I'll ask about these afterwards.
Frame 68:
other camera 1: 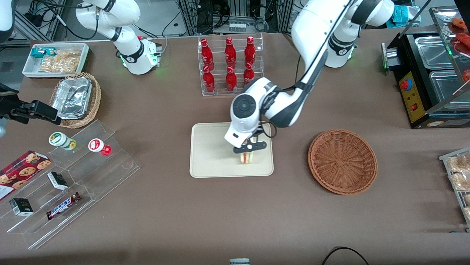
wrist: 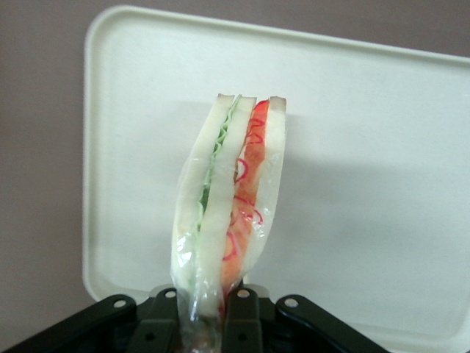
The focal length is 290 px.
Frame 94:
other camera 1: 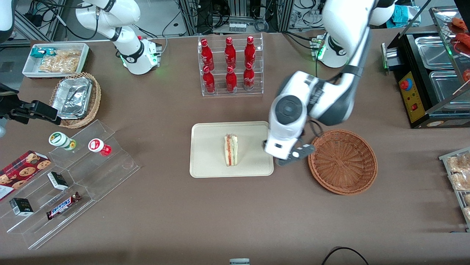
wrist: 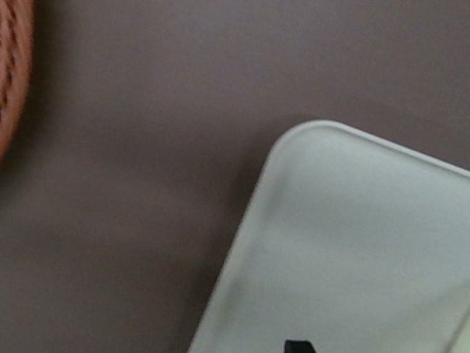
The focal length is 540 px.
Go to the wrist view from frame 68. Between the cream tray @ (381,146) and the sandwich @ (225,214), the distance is 17.6 centimeters.
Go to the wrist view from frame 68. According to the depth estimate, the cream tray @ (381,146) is 23.6 centimeters from the camera.
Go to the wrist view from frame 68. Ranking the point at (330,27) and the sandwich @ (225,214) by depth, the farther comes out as the point at (330,27).
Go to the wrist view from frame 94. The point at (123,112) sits 34.7 centimeters from the camera.
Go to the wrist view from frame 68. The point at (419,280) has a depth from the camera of 26.8 centimeters.
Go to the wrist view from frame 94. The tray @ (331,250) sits 36.4 centimeters from the camera.
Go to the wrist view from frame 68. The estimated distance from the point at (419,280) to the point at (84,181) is 32.3 centimeters.
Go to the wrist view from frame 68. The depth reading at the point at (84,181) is 25.3 centimeters.
